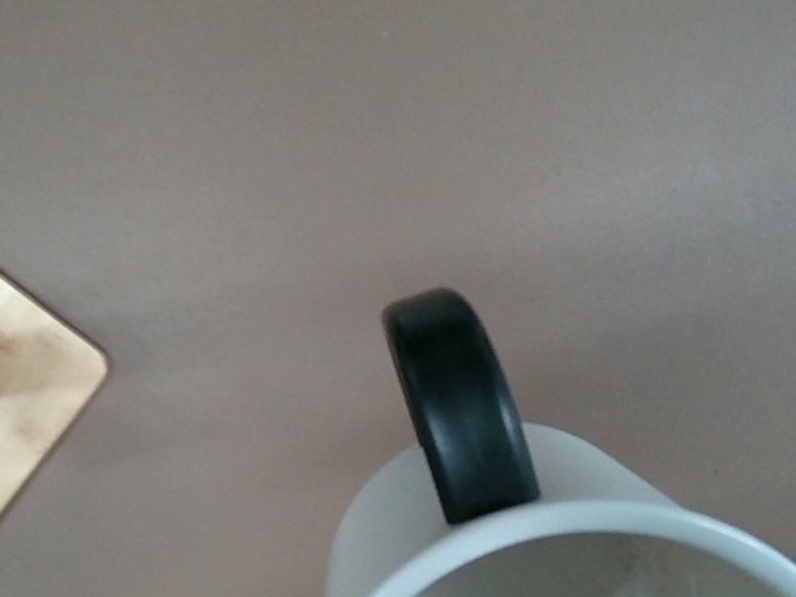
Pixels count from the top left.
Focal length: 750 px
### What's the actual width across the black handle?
~1.6 cm

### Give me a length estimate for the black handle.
~4.0 cm

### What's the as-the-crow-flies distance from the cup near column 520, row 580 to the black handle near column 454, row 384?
~9.8 cm

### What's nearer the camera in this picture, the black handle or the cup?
the black handle

